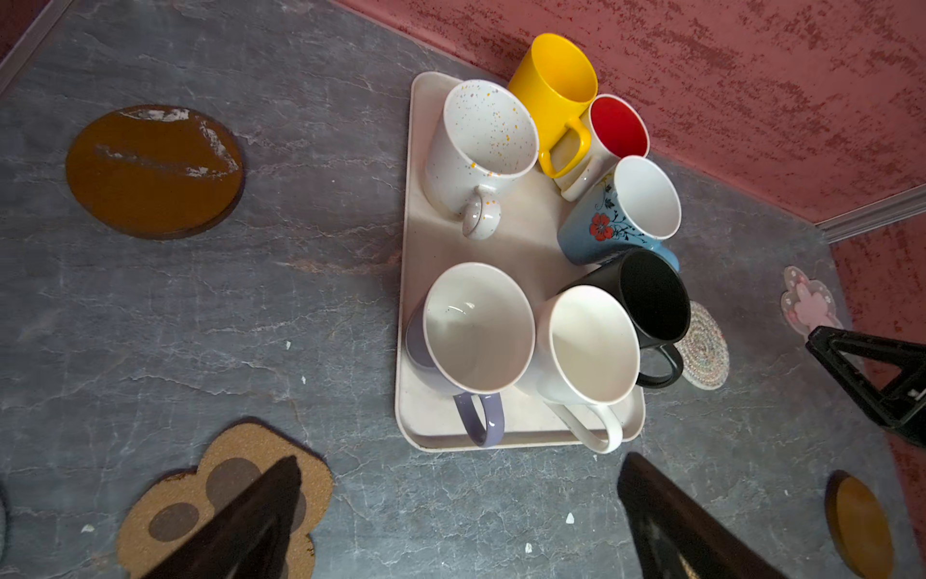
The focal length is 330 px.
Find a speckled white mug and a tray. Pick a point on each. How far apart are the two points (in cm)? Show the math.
Speckled white mug: pixel (486, 141), depth ~ 33.7 cm
Tray: pixel (522, 250), depth ~ 36.8 cm
Offset across the image ~ 11.0 cm
Depth offset = 36.8 - 33.7 = 3.1 cm
Distance = sqrt(offset across the image**2 + depth offset**2) = sqrt(11.0**2 + 3.1**2) = 11.4 cm
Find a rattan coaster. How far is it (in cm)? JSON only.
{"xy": [702, 346], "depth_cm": 42.1}
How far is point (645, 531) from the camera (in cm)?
8.4
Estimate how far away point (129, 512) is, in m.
0.206
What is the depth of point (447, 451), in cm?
26.7
